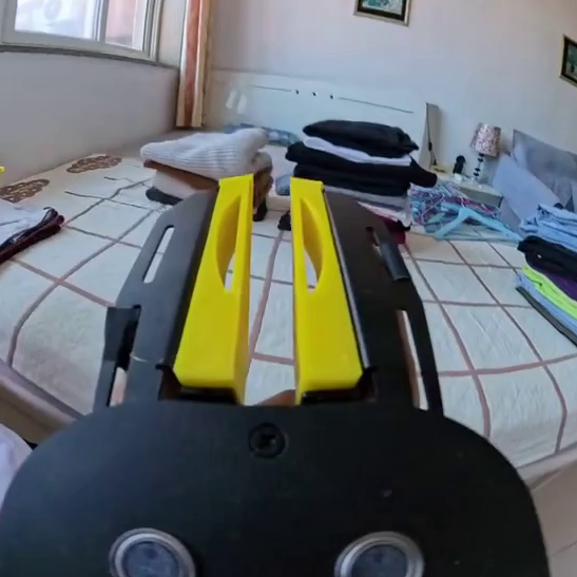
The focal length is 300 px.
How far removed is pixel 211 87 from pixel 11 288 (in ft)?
7.00

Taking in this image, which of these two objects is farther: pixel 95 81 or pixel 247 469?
pixel 95 81

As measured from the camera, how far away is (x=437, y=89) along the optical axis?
176.5 centimetres

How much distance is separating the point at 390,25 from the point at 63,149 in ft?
7.52

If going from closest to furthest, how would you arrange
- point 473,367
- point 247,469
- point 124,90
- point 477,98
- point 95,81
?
point 247,469 → point 473,367 → point 95,81 → point 124,90 → point 477,98

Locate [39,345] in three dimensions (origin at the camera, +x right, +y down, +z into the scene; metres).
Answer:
(-0.364, 0.107, 0.349)

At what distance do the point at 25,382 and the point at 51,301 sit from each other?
0.463ft

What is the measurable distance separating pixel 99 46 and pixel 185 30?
0.70m

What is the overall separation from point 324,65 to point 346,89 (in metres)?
0.24

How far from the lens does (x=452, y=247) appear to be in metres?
0.82

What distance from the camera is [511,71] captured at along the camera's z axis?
1570 mm

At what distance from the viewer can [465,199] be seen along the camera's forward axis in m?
1.04

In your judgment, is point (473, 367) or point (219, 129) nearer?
point (473, 367)

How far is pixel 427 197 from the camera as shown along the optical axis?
102.3 cm

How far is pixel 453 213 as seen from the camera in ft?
3.24

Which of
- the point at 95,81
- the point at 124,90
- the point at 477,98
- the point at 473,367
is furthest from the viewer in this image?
the point at 477,98

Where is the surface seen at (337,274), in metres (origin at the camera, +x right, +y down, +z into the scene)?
(0.014, -0.004, 0.083)

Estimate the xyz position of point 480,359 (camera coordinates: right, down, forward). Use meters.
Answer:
(0.325, 0.135, 0.451)

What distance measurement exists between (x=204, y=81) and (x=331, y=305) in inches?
86.33

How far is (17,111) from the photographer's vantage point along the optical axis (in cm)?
64.1

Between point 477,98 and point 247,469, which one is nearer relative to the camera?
point 247,469

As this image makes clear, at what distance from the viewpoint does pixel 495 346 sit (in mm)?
476

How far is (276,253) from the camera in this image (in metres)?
0.64
